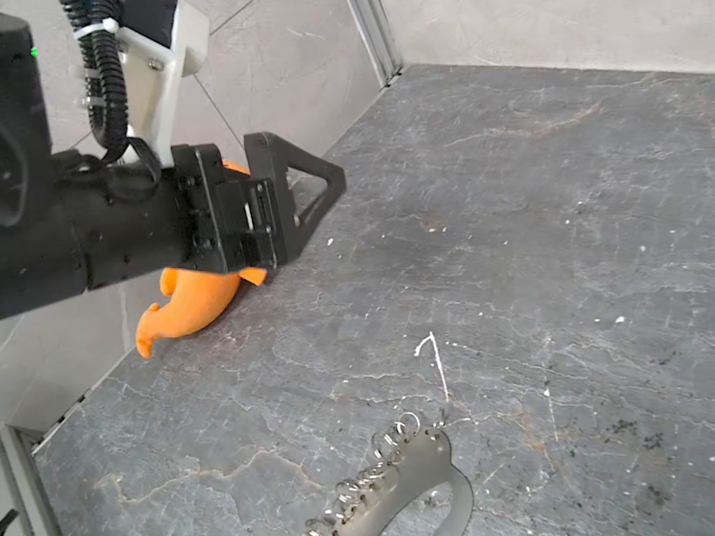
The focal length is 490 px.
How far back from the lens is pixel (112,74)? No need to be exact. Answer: 0.27 m.
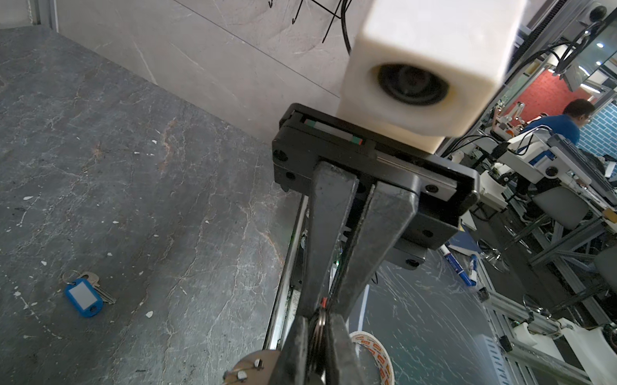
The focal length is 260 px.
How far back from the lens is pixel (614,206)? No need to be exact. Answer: 0.43 m.
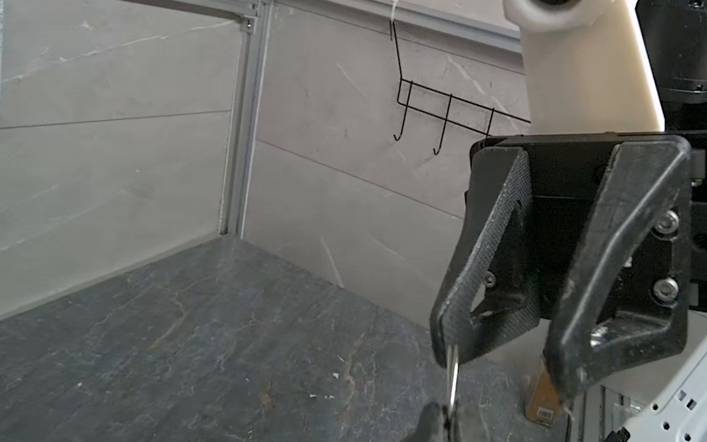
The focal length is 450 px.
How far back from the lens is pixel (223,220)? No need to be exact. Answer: 1.00 m.
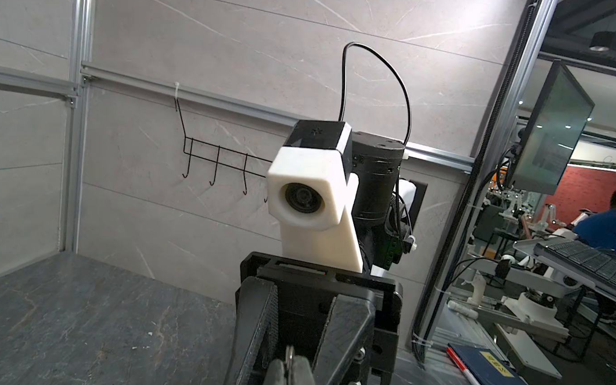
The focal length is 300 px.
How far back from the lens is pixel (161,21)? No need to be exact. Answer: 0.75 m.
